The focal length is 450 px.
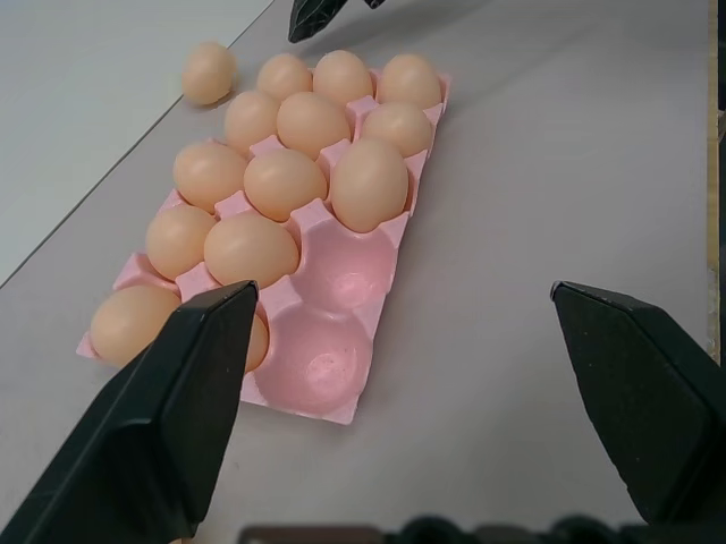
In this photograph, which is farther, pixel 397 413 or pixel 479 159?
pixel 479 159

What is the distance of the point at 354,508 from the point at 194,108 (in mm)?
315

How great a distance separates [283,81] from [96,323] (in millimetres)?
182

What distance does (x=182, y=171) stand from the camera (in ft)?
0.781

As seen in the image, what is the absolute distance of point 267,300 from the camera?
195 mm

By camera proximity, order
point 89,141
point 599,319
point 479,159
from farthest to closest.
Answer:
point 89,141 > point 479,159 > point 599,319

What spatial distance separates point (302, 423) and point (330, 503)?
0.036 metres

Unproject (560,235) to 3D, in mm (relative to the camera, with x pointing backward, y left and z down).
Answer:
(-228, -101, -20)

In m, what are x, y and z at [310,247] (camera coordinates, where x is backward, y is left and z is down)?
(-0.215, 0.025, -0.013)

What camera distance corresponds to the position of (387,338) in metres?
0.213

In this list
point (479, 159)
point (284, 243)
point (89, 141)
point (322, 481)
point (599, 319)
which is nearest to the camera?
point (599, 319)

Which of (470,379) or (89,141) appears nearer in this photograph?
(470,379)

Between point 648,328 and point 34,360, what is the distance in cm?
27.9

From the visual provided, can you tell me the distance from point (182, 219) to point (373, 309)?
105 millimetres

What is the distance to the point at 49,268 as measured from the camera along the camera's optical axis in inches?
10.87

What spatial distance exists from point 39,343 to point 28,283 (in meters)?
0.051

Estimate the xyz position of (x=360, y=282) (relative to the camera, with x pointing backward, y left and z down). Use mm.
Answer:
(-223, 1, 4)

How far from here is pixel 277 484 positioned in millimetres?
181

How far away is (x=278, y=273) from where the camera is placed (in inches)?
8.06

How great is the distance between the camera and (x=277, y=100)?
27.1 centimetres

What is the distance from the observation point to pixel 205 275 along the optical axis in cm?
20.5

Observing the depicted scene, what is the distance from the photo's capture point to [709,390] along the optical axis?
61 mm

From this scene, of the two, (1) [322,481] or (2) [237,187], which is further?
(2) [237,187]
